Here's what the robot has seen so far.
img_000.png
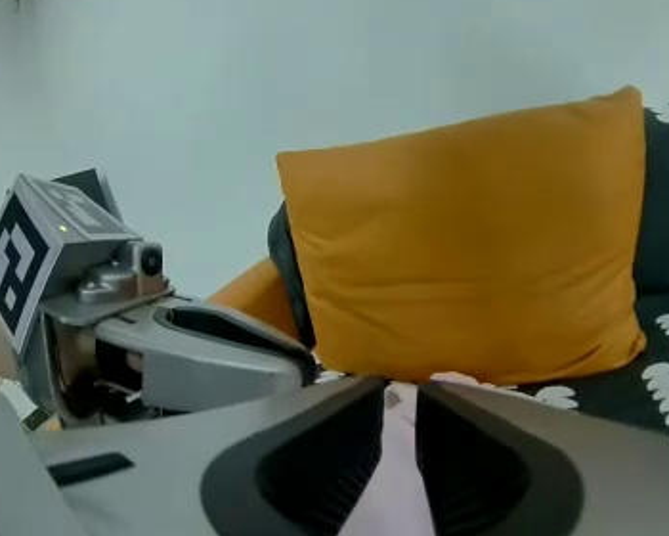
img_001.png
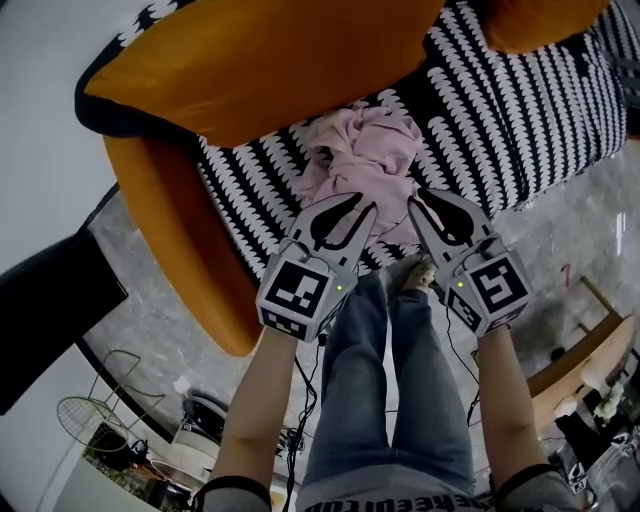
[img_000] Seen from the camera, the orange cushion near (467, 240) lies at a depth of 28.4 centimeters.
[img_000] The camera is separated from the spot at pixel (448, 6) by 36.3 centimeters.
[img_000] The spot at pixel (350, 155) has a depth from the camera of 35.3 centimeters.
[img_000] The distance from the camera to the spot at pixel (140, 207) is 109.9 centimeters.
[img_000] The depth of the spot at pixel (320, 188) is 38.3 centimeters.
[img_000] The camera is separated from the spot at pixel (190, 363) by 13.8 centimeters.
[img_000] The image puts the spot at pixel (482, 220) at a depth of 27.1 centimeters.
